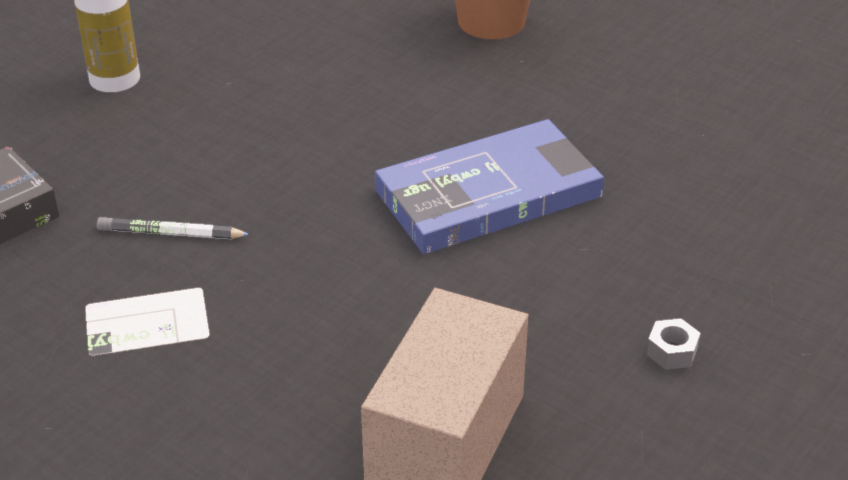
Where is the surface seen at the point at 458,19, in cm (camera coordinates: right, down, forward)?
(3.3, -20.9, 134.0)

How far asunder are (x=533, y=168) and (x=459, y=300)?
235 millimetres

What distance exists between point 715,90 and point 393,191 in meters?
0.332

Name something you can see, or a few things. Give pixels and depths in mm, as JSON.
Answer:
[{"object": "box", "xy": [487, 185], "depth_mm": 1123}, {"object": "nut", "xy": [670, 352], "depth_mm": 987}]

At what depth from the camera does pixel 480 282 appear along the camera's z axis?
3.504 ft

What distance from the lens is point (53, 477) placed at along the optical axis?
925 millimetres

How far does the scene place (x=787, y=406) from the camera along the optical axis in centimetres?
97.1

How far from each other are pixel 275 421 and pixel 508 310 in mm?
178

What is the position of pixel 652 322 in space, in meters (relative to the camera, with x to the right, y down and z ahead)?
(0.167, 0.060, 1.035)

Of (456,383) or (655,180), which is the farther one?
(655,180)

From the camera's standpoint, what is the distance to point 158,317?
1038 mm

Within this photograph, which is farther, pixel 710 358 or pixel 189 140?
pixel 189 140

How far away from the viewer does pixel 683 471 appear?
92.8cm

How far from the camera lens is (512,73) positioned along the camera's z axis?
1282 mm

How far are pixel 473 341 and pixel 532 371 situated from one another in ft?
0.343

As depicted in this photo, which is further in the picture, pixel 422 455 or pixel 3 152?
pixel 3 152

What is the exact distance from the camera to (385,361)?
100.5 centimetres

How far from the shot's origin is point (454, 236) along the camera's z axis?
1095 mm
